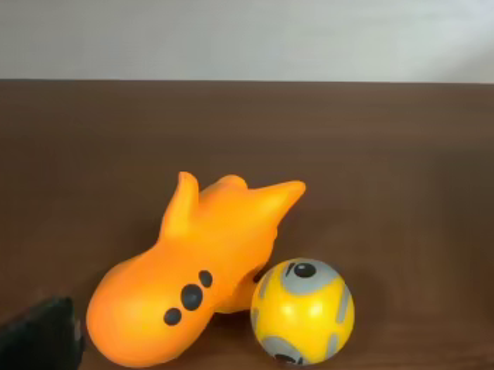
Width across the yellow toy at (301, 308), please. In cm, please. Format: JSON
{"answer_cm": 5.7}

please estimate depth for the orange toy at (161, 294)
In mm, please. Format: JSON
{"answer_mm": 235}

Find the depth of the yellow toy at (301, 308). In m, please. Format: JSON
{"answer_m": 0.239}

